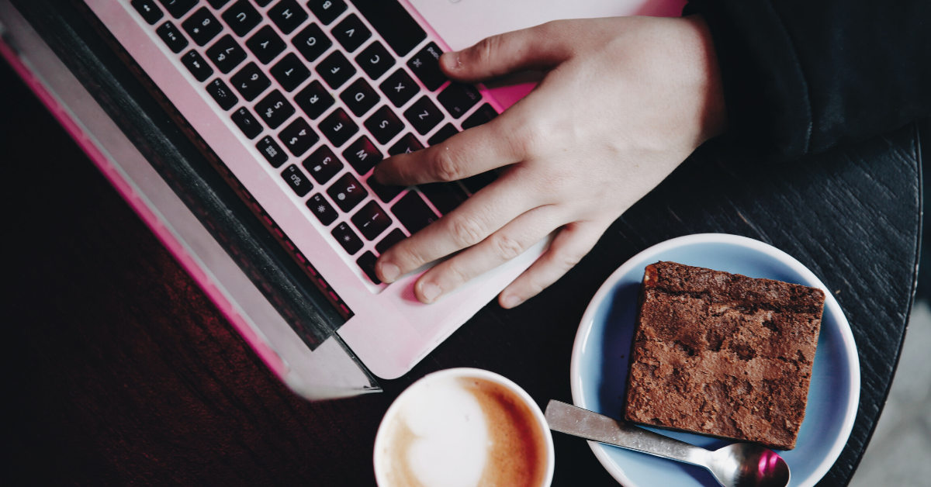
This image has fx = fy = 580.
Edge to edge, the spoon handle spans 1.1 cm.
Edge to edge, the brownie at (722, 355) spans 8.9 cm.
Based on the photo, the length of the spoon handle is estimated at 8.4 cm.
